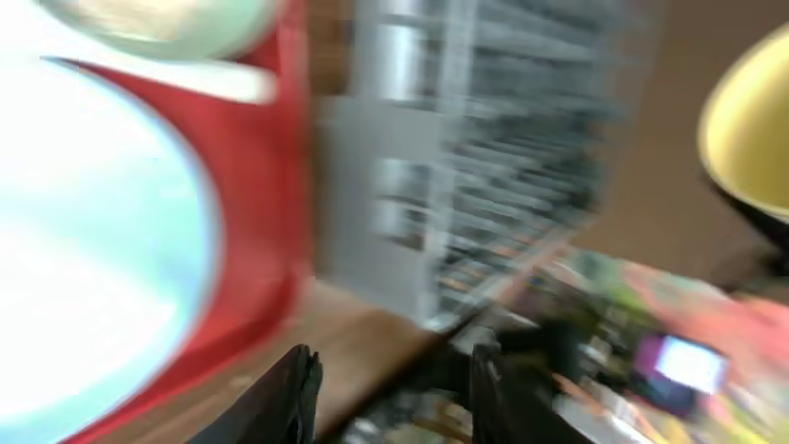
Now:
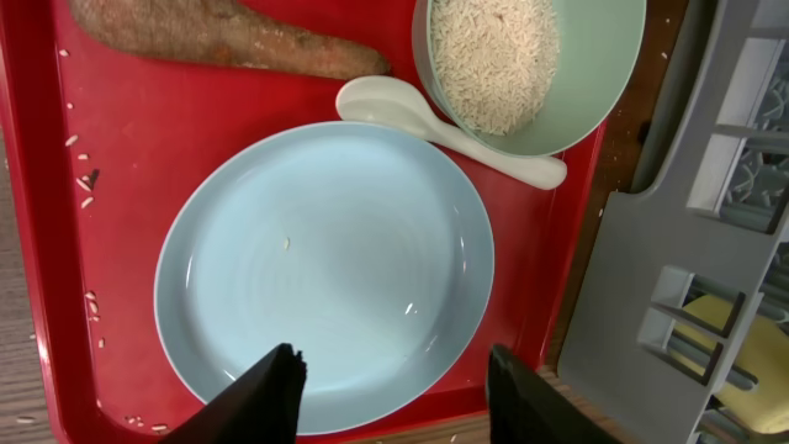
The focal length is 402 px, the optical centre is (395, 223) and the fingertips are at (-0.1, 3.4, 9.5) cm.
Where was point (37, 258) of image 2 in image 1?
out of view
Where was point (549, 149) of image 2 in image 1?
[208, 50]
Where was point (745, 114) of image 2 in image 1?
[411, 4]
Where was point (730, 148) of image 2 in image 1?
[405, 39]
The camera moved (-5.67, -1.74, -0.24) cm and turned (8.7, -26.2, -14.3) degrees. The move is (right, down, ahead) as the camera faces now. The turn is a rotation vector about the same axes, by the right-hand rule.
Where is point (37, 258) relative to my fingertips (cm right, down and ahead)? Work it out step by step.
Same point in image 1: out of view, so can't triangulate
Estimated depth ~ 16.8 cm
Right of the camera ~ -15.2 cm
Down from the camera ~ 1.5 cm
From the fingertips = (right, down, depth) - fingertips = (-15.2, 1.5, 16.8) - (-0.1, 3.4, 9.5) = (-15.1, -1.9, 7.3) cm
Would closing now pinch that exact spot? no
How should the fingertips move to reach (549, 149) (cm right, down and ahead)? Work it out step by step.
Same point in image 1: (208, 50)
Lens distortion: small
With the camera's turn undone = (208, 50) rotated by (-8.7, 26.2, 14.3) degrees = (441, 114)
Shift in x = 441 - 549 = -108 px
Pixels from centre = 441 - 395 = 46 px
Depth = (focal length * move right - pixels from centre * move ahead) / shift = (402 * (-5.67) - 46 * (-0.24)) / (-108) = (-2279.34 - (-11.04)) / (-108) = -2268.3 / (-108) = 21.0 cm
Right of the camera = (x - centre x) * depth / focal length = (549 - 395) * 21.0 / 402 = 8.0 cm
Down from the camera = (y - centre y) * depth / focal length = (149 - 223) * 21.0 / 402 = -3.9 cm
From the fingertips = (right, down, depth) - fingertips = (8.0, -3.9, 21.0) - (-0.1, 3.4, 9.5) = (8.1, -7.3, 11.5) cm
Would closing now pinch that exact spot? no
